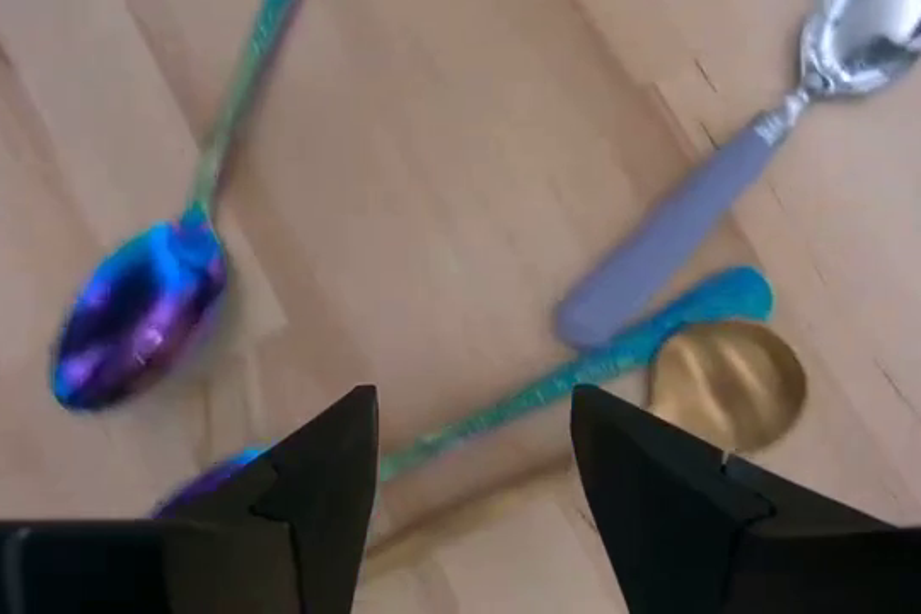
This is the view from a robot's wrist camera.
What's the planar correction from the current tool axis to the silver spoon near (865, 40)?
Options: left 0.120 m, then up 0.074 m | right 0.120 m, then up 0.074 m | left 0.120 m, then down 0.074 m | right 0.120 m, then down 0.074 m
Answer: right 0.120 m, then up 0.074 m
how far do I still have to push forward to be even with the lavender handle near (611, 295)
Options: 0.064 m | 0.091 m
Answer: 0.064 m
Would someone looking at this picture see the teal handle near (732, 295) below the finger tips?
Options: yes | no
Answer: no
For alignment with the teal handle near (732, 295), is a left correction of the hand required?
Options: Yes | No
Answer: No
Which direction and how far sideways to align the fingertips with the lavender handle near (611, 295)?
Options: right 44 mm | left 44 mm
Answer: right 44 mm
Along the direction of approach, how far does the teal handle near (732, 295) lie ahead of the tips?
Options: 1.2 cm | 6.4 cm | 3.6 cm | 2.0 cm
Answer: 6.4 cm
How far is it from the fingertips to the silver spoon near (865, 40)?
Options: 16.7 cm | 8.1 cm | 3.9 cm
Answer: 16.7 cm
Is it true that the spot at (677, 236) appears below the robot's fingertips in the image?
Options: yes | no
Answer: no
